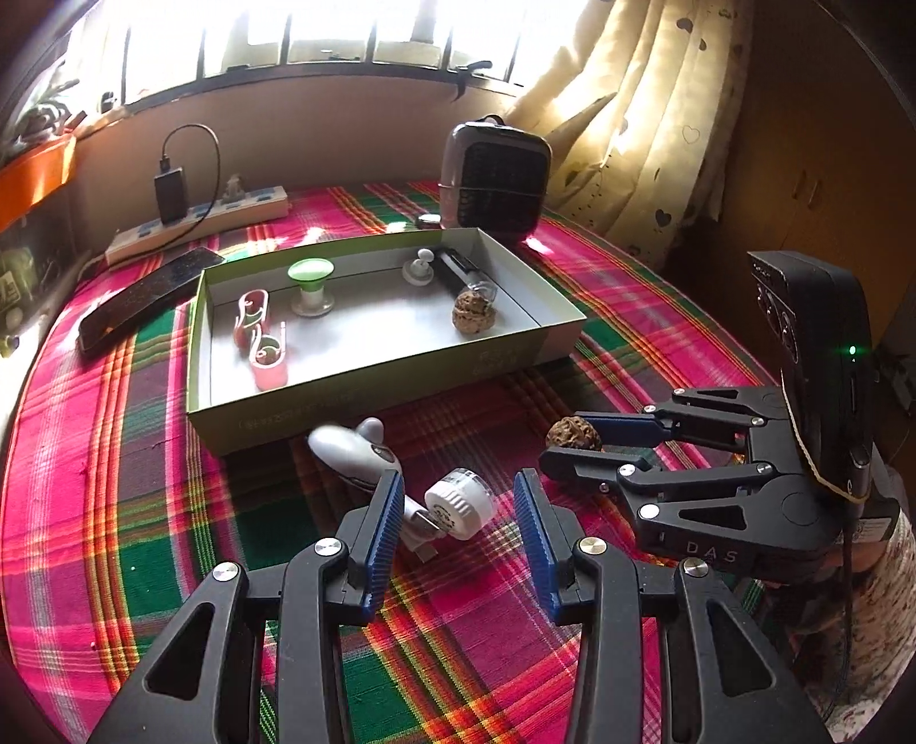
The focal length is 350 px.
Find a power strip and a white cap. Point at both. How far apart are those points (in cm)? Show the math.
Power strip: at (262, 205), depth ≈ 33.6 cm
White cap: at (459, 502), depth ≈ 13.4 cm
Gap across the image ≈ 35.5 cm
Depth gap = 33.6 - 13.4 = 20.2 cm
Total distance = √(gap across the image² + depth gap²) = √(35.5² + 20.2²) = 40.8 cm
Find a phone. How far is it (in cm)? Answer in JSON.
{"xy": [173, 280], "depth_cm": 22.9}
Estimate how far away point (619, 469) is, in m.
0.14
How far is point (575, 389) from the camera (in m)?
0.23
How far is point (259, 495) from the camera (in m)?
0.14
